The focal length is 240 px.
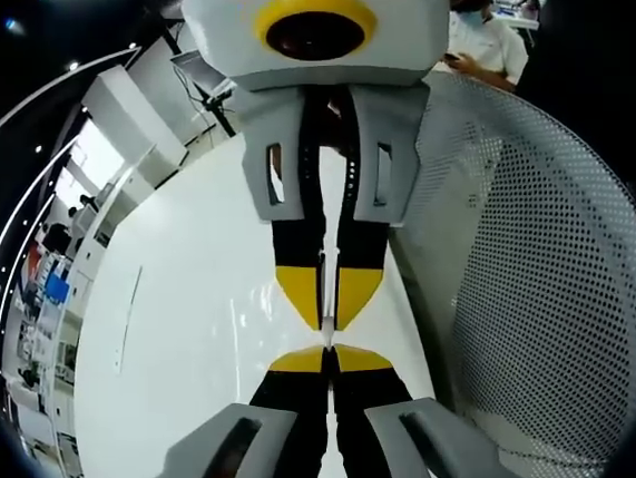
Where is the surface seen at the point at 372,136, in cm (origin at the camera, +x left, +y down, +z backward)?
(-2.2, -4.1, -8.6)

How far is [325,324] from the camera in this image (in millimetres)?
128

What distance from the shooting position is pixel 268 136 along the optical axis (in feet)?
0.30

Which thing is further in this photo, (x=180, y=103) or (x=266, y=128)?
(x=180, y=103)

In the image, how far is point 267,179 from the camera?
99 millimetres

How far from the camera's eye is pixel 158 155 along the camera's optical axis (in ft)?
10.86

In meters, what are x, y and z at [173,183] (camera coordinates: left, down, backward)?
(0.551, -0.209, -0.756)

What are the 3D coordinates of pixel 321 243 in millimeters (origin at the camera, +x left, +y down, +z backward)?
(-2, 2, -110)

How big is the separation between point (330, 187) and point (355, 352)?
0.950ft

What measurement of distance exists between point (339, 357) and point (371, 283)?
0.04 m

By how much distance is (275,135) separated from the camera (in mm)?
90

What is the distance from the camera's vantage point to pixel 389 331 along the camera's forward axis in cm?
20.1

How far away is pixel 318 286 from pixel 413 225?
0.632 feet

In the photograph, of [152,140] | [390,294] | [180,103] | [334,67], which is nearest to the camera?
[334,67]

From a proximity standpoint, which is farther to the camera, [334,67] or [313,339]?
[313,339]

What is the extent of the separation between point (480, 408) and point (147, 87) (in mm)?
5619

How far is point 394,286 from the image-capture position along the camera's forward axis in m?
0.22

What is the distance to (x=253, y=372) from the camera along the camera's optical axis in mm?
229

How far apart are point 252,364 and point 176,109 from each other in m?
5.21

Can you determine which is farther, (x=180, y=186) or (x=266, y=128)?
(x=180, y=186)

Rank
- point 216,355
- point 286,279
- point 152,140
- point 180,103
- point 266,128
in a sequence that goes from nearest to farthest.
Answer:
point 266,128
point 286,279
point 216,355
point 152,140
point 180,103

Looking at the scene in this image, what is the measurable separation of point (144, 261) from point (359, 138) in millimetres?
647

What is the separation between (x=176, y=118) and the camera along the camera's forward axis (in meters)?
3.77
